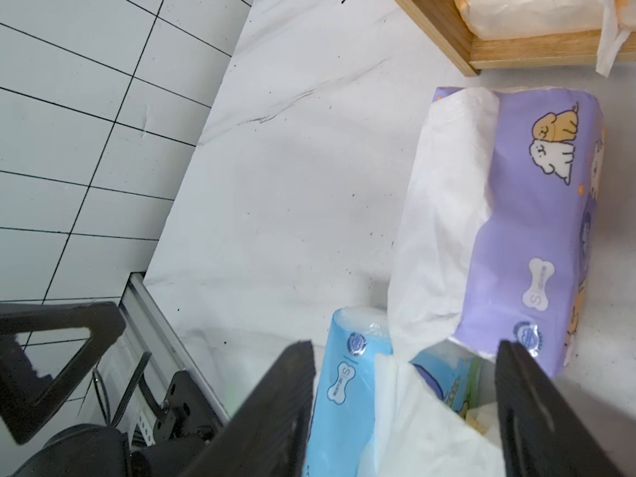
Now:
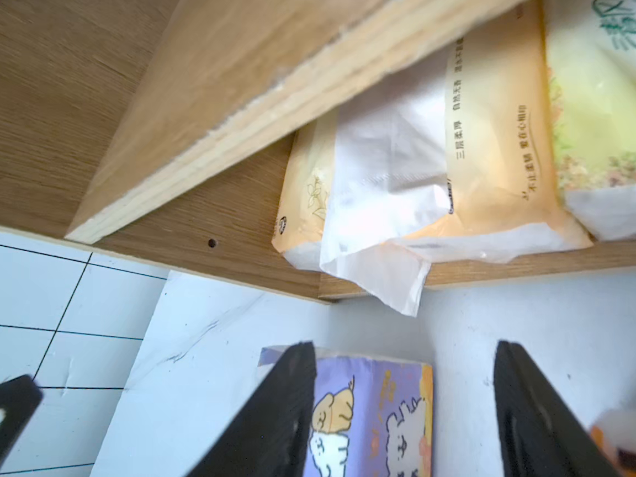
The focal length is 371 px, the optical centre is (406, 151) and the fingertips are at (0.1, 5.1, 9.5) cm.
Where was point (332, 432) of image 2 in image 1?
[556, 140]
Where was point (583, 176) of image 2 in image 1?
out of view
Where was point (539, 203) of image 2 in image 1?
out of view
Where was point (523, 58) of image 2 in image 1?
out of view
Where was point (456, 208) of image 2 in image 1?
out of view
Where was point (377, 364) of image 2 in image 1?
[595, 99]
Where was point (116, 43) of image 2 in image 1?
out of view
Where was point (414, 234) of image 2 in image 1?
out of view
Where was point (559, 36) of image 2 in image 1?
out of view
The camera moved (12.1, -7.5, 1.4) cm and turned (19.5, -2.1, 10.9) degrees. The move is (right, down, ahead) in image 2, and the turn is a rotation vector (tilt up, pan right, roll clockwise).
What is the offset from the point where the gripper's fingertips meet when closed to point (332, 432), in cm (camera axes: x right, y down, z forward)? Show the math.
In image 1: (556, 140)
Lens distortion: small
Without the rotation = (556, 140) rotated by (-19.5, 2.1, -10.9) degrees = (585, 238)
Shift in x = 585 - 332 = 253 px
Pixels from centre = 585 - 406 = 179 px
Depth = (focal length * move right - pixels from centre * move ahead) / shift = (371 * 12.1 - 179 * 1.4) / 253 = (4489.1 - 250.6) / 253 = 4238.5 / 253 = 16.8 cm
Right of the camera ≈ -3.4 cm
Down from the camera ≈ 11.9 cm
From the fingertips = (right, down, depth) - fingertips = (-3.4, 11.9, 16.8) - (0.1, 5.1, 9.5) = (-3.5, 6.8, 7.3) cm
Is that point where the fingertips would close? no
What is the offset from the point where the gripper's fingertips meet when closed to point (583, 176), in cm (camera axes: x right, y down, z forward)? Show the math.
In image 1: out of view, so can't triangulate
Depth ≈ 12.7 cm
Right of the camera = (x - centre x) * depth / focal length = (583 - 406) * 12.7 / 371 = 6.1 cm
Down from the camera = (y - centre y) * depth / focal length = (176 - 151) * 12.7 / 371 = 0.9 cm
From the fingertips = (right, down, depth) - fingertips = (6.1, 0.9, 12.7) - (0.1, 5.1, 9.5) = (6.0, -4.2, 3.2) cm
Is that point where the fingertips would close? no
